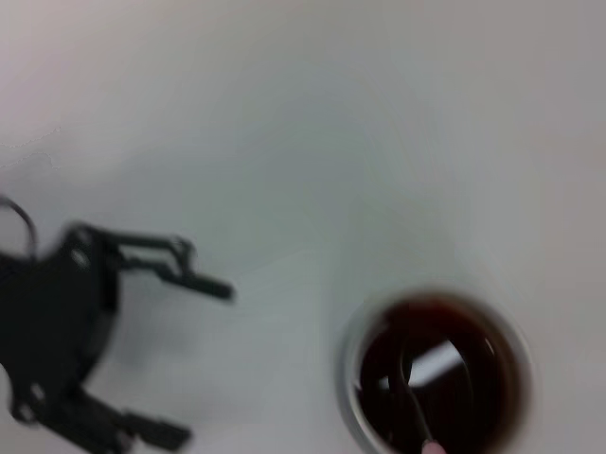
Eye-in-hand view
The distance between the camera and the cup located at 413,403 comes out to 31.6 cm.
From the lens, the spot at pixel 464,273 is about 33.5 cm away.
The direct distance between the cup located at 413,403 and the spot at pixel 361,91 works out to 19.5 cm.
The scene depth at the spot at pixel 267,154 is 36.6 cm.
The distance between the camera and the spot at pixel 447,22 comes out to 38.1 cm.
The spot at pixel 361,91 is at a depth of 37.2 cm.
